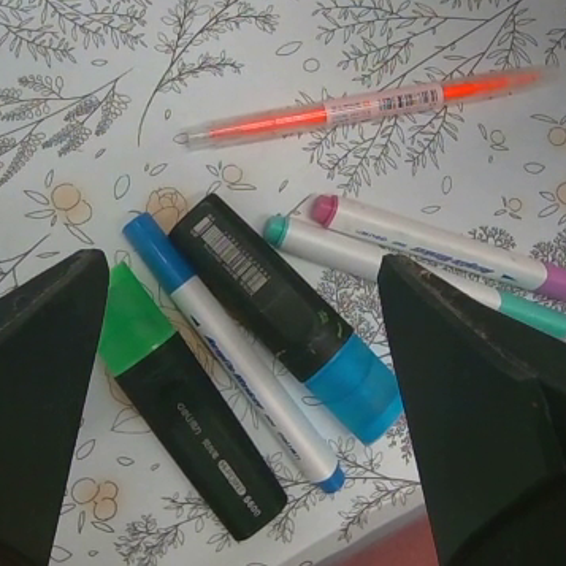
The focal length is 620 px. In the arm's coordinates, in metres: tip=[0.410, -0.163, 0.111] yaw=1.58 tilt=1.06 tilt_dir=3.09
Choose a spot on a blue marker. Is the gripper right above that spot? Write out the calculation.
Blue marker: pixel (198, 305)
Where the gripper would land: (220, 279)
Error right in the image ≈ -0.007 m
Error up in the image ≈ -0.009 m
Image right, in the arm's axes = (cos(yaw), sin(yaw)) = (cos(1.58), sin(1.58)) = (-0.009, 1.000)
Image up, in the arm's axes = (-sin(yaw), cos(yaw)) = (-1.000, -0.009)
Move = error right × image right + error up × image up = -0.007 × (-0.009, 1.000) + (-0.009) × (-1.000, -0.009) = (0.009, -0.007) m
Goal = tip + move = (0.410, -0.163) + (0.009, -0.007) = (0.419, -0.170) m
Length of the move = √(0.009² + (-0.007)²) = 0.011 m
Lined up (within 0.02 m)? 0.011 < 0.02, so yes
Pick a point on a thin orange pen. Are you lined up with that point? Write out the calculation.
Thin orange pen: pixel (427, 97)
Where the gripper would land: (220, 279)
Error right in the image ≈ 0.080 m
Error up in the image ≈ 0.071 m
Image right, in the arm's axes = (cos(yaw), sin(yaw)) = (cos(1.58), sin(1.58)) = (-0.009, 1.000)
Image up, in the arm's axes = (-sin(yaw), cos(yaw)) = (-1.000, -0.009)
Move = error right × image right + error up × image up = 0.080 × (-0.009, 1.000) + 0.071 × (-1.000, -0.009) = (-0.072, 0.079) m
Goal = tip + move = (0.410, -0.163) + (-0.072, 0.079) = (0.338, -0.084) m
Length of the move = √((-0.072)² + 0.079²) = 0.107 m
Lined up (within 0.02 m)? 0.107 ≥ 0.02, so no
